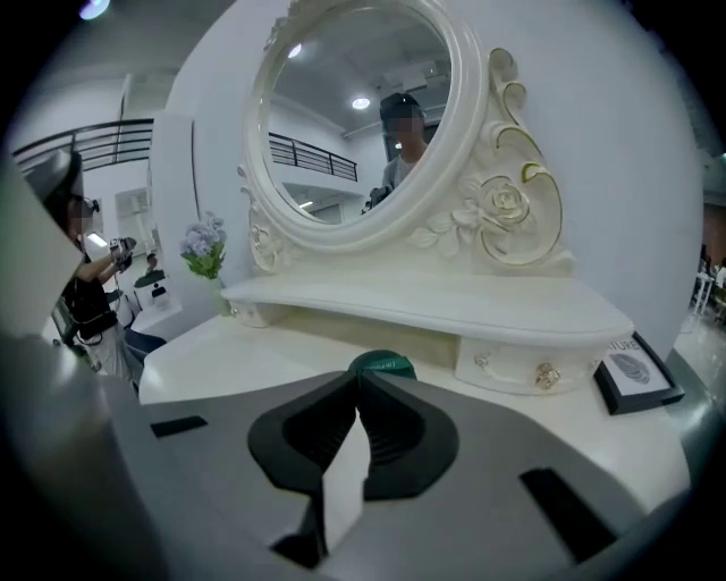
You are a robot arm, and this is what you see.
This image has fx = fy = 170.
Input: Going by depth from the camera, is the small knobbed drawer seen at (517, 368) the nearer one relative to point (264, 328)? Reply YES or NO.
Output: YES
